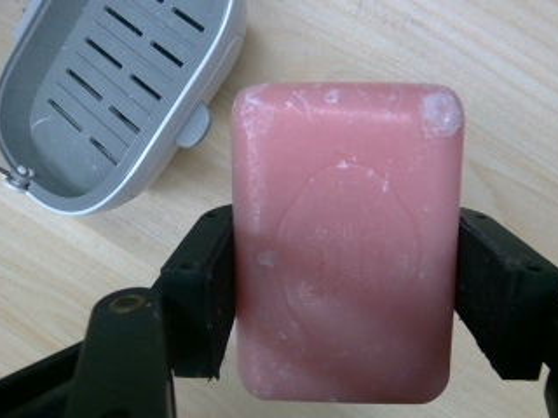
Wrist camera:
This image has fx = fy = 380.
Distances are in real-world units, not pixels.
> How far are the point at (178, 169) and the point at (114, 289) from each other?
3.1 in
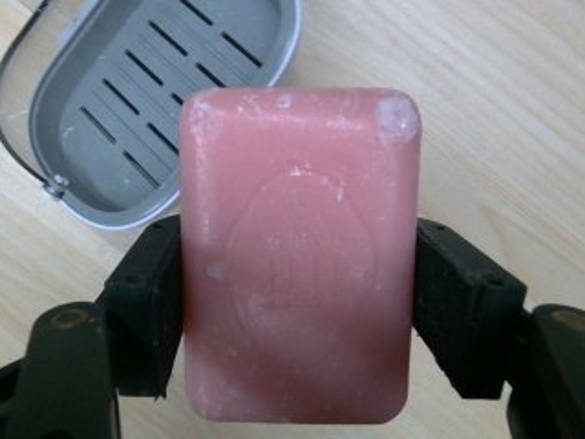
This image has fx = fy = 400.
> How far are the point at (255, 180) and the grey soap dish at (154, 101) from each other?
4.4 in
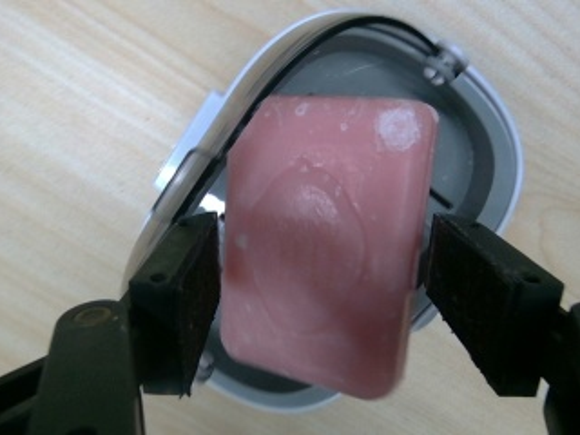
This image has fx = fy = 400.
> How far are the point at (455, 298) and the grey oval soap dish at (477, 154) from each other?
3.5 in
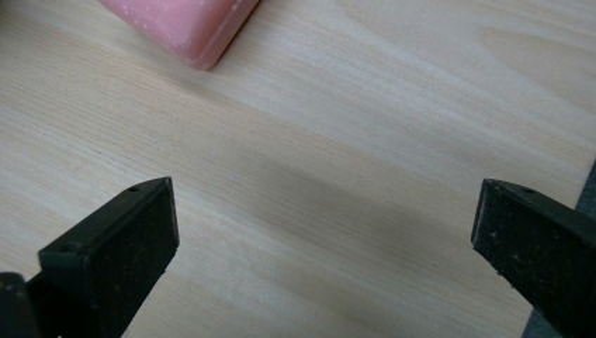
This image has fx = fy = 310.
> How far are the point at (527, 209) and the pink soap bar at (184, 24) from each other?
4.8 in
